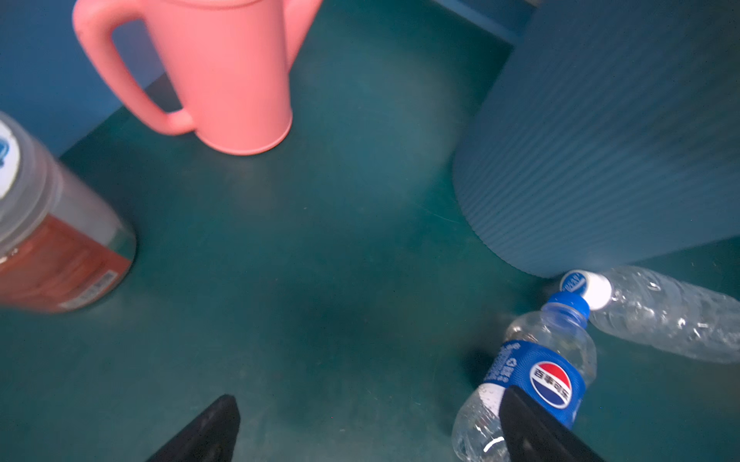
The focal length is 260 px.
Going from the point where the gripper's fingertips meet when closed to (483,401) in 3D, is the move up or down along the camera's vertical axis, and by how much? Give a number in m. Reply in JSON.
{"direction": "down", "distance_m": 0.043}

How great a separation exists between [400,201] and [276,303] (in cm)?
14.6

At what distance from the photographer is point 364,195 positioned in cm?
25.4

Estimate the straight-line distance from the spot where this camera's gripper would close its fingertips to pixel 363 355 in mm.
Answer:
114

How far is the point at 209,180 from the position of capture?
0.23 metres

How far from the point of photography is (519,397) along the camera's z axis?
0.08 metres

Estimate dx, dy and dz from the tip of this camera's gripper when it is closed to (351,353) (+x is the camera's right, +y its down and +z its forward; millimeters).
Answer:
(-10, 24, 109)

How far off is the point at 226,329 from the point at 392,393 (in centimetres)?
13.3

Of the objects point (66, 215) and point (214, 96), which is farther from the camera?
point (214, 96)

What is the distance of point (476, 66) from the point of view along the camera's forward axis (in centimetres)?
36.5

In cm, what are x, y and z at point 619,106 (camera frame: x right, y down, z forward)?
(13.2, -7.0, 13.4)

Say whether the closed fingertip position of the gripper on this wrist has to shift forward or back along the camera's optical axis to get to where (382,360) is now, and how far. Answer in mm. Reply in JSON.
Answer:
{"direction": "forward", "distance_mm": 113}

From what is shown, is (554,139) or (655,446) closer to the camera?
(554,139)

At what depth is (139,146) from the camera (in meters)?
0.22

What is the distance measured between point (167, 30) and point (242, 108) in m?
0.06

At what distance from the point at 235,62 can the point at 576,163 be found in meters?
0.23

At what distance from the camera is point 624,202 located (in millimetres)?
159

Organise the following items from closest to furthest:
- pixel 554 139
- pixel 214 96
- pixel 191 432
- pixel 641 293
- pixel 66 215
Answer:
1. pixel 191 432
2. pixel 66 215
3. pixel 554 139
4. pixel 214 96
5. pixel 641 293

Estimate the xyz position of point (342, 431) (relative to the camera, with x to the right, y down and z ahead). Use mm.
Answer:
(-16, 120, 185)

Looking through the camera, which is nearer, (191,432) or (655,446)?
(191,432)

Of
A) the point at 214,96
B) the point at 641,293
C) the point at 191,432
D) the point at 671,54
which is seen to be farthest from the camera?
the point at 641,293

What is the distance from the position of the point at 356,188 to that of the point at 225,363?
0.17 metres

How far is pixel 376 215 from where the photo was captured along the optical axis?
0.818 ft

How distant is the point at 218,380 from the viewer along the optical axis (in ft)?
0.59

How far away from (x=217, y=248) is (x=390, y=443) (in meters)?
0.19

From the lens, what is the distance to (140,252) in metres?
0.20

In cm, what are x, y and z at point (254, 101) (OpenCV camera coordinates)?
(-8.6, -10.8, 20.1)
